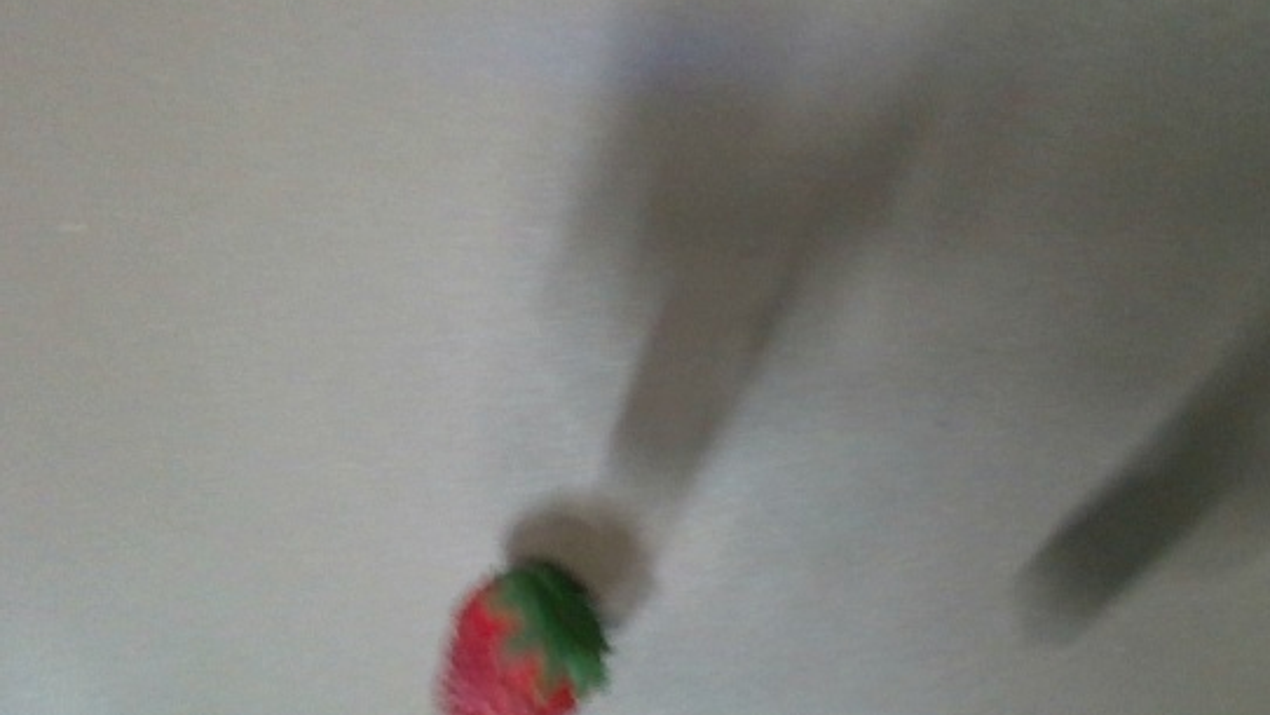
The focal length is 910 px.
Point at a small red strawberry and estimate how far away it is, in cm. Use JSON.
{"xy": [528, 650], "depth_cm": 18.7}
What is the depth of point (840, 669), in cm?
18.6
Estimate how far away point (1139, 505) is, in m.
0.147
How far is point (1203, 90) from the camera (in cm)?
11.2
